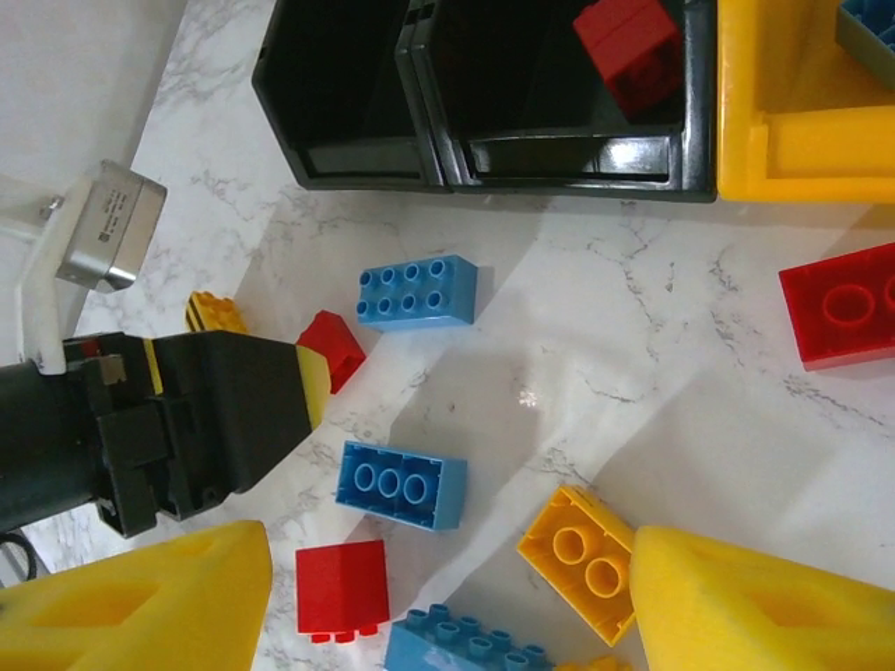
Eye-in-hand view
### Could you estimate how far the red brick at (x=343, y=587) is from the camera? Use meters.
0.252 meters

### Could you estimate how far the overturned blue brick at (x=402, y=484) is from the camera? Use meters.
0.257 meters

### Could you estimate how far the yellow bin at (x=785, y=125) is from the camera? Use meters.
0.169 meters

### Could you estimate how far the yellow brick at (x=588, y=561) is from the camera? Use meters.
0.203 meters

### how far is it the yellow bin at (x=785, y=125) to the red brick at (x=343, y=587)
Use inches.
9.9 inches

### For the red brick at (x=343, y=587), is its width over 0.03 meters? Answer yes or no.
Yes

